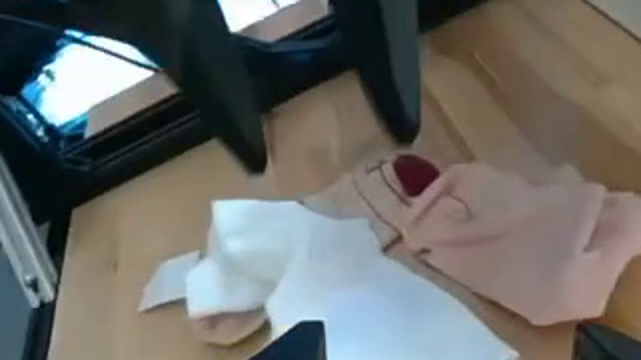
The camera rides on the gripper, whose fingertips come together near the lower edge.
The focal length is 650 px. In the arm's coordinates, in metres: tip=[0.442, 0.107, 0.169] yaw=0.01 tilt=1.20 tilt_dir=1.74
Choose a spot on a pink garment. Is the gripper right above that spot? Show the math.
Pink garment: at (538, 237)
Where the gripper would land: below the image
Gap right in the image: about 0.001 m
Gap up in the image: about 0.173 m
Image right, in the arm's axes = (cos(yaw), sin(yaw)) = (cos(0.01), sin(0.01)) = (1.000, 0.010)
Image up, in the arm's axes = (-sin(yaw), cos(yaw)) = (-0.010, 1.000)
Move = gap right * image right + gap up * image up = 0.001 * (1.000, 0.010) + 0.173 * (-0.010, 1.000) = (-0.001, 0.173) m
New position = tip + move = (0.442, 0.107) + (-0.001, 0.173) = (0.441, 0.280) m
Length of the move = sqrt((-0.001)^2 + 0.173^2) = 0.173 m
Lined up (within 0.02 m)? 0.173 >= 0.02, so no
